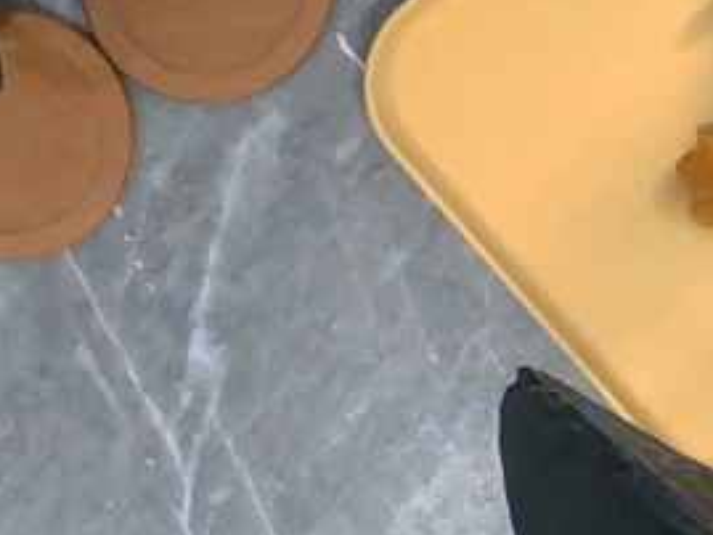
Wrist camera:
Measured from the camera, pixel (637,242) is 427 mm away.
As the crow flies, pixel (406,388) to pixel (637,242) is 99 mm.
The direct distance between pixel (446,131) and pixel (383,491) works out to 137 mm.
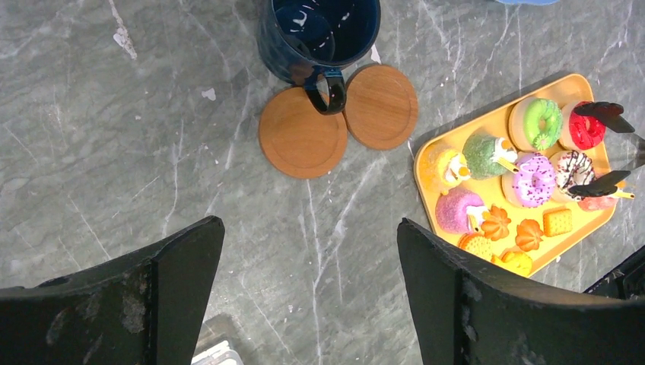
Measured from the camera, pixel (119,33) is 273 mm away.
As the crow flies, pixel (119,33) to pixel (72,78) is 53 mm.
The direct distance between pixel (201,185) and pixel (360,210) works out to 165 mm.
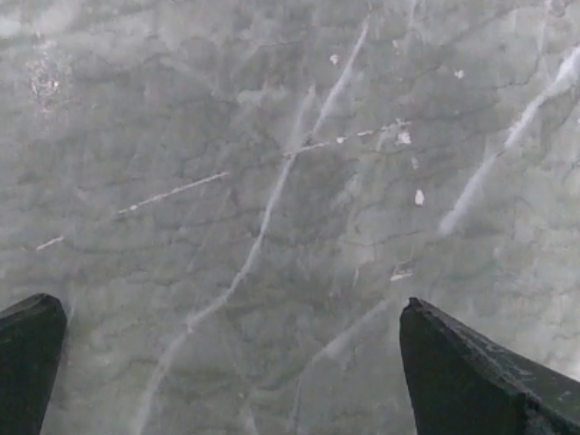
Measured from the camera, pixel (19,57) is 154 mm away.
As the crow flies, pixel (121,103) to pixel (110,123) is 6 mm.
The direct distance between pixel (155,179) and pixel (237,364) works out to 51 mm.
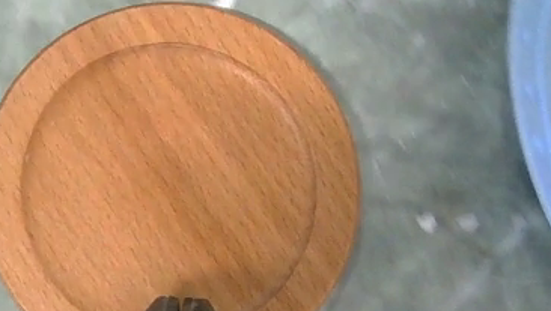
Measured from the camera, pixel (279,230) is 158 mm away.
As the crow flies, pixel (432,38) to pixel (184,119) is 67 mm.
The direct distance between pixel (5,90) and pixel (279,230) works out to 75 mm.
